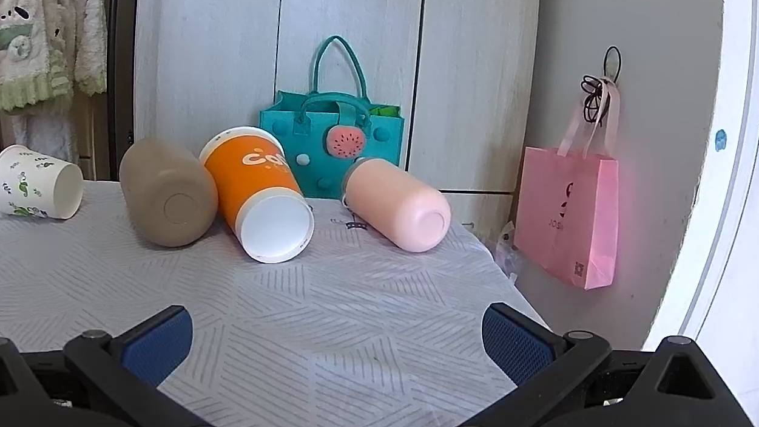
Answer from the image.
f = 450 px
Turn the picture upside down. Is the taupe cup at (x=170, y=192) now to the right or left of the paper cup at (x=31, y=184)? left
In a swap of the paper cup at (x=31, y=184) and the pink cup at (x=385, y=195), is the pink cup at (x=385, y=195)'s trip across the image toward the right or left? left
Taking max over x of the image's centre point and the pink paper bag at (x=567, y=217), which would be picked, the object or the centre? the object
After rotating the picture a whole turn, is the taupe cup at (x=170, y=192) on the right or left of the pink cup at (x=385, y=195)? left
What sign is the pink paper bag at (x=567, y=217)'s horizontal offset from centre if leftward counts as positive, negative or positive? negative
